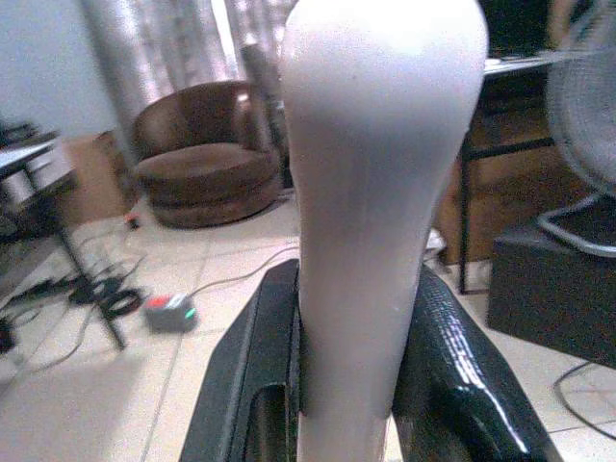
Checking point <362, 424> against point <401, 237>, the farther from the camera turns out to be point <362, 424>.
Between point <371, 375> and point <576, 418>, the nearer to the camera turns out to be point <371, 375>.
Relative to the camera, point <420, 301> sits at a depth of 7 centimetres.
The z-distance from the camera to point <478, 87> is 6 centimetres.
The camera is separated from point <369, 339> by 7 centimetres.
